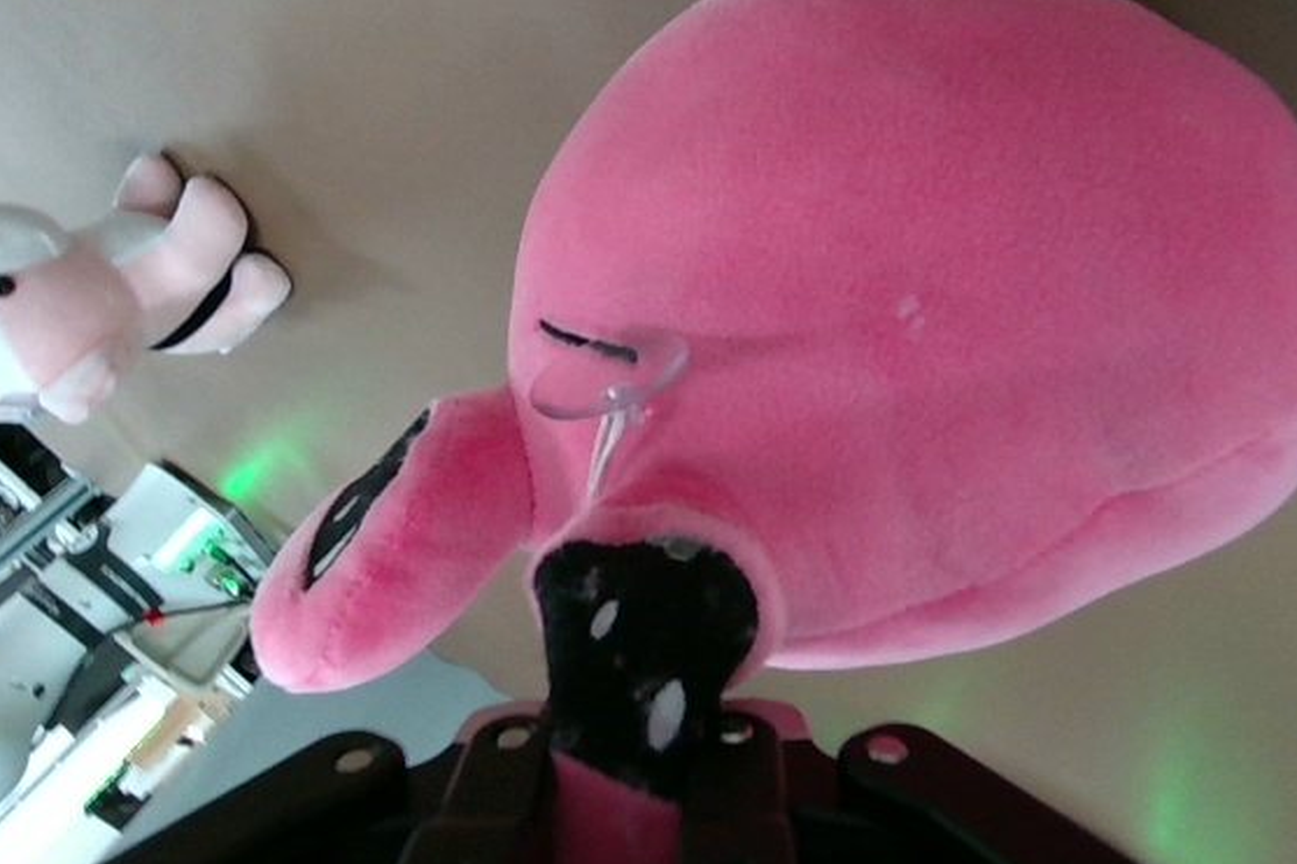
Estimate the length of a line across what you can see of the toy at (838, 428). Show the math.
Actual span ≈ 12.9 cm
Edge pixels: (529, 214), (1086, 600)
Span in the image = √((1086 − 529)² + (600 − 214)²) = 678 px
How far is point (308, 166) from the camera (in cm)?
45.6
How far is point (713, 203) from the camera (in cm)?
15.3
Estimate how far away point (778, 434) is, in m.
0.148
